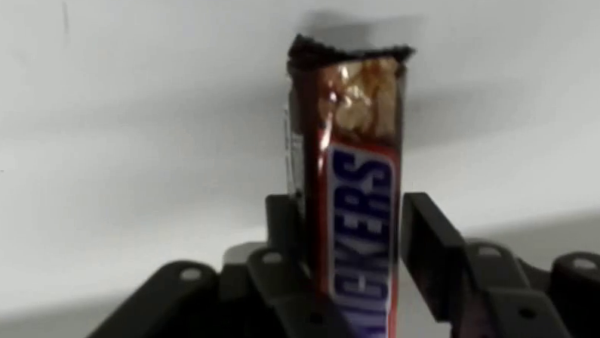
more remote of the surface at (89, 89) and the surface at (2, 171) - The surface at (2, 171).
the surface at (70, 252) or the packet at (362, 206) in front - The packet at (362, 206).
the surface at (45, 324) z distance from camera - 33 centimeters.
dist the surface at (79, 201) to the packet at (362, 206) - 13 centimeters.
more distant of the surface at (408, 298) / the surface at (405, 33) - The surface at (408, 298).
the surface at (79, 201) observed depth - 22 centimeters.
